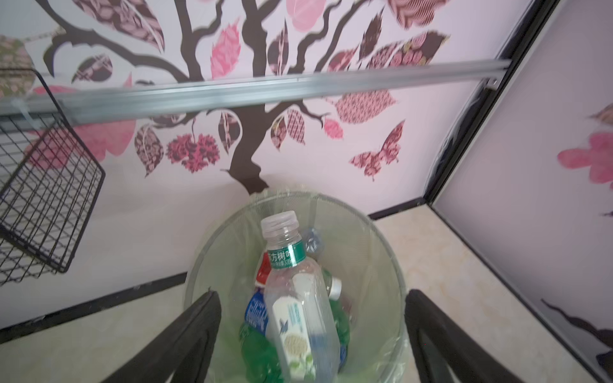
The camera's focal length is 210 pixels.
The estimated depth of the spot at pixel 556,351 from the camera is 47.1 centimetres.
The spot at pixel 100,219 sits 39.2 centimetres from the camera.
The spot at pixel 519,42 is at a depth of 49.3 centimetres.
